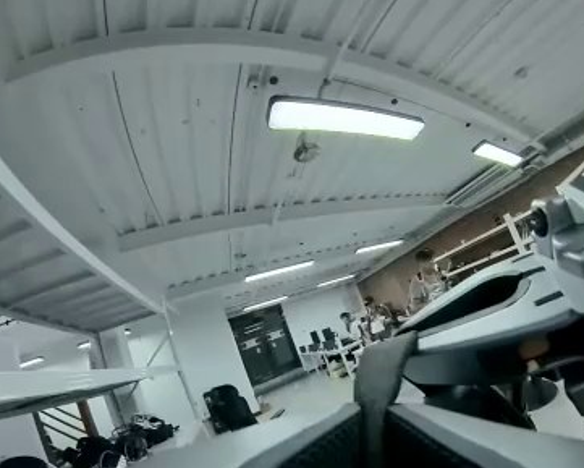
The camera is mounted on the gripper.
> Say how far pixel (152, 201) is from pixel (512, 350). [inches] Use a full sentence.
Pixel (512, 350) lies at a distance from pixel (152, 201) of about 111.1 inches.
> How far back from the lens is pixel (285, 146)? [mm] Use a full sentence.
Pixel (285, 146) sits 2324 millimetres from the camera.
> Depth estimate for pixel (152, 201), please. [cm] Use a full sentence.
Along the camera's viewing axis, pixel (152, 201) is 244.9 centimetres out.
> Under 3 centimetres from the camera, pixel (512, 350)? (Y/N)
N
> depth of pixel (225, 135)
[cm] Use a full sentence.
Pixel (225, 135) sits 201.6 centimetres from the camera.
